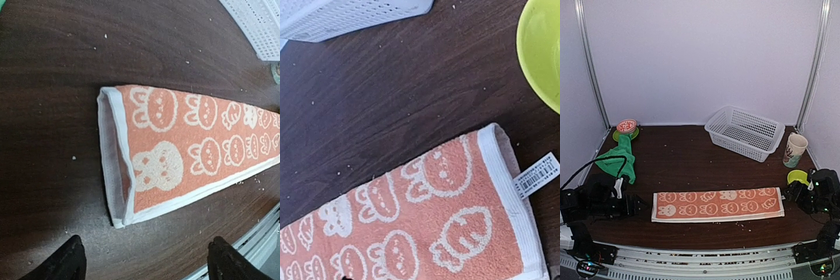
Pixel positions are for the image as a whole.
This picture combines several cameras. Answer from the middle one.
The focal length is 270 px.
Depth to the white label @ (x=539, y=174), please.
roughly 169 millimeters
